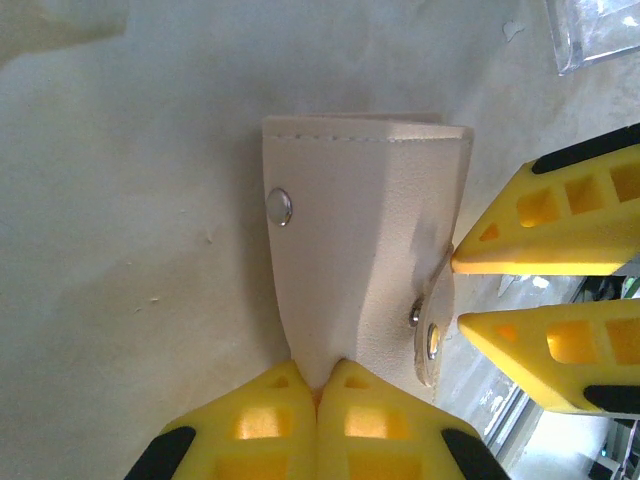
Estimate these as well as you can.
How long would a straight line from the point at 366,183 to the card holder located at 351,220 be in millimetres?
They're about 7 millimetres apart.
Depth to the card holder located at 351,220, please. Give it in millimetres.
The depth is 73 millimetres.
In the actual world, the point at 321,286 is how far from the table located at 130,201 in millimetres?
roughly 38 millimetres
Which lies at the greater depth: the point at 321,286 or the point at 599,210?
The point at 599,210 is deeper.
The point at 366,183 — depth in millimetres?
Around 73 millimetres.
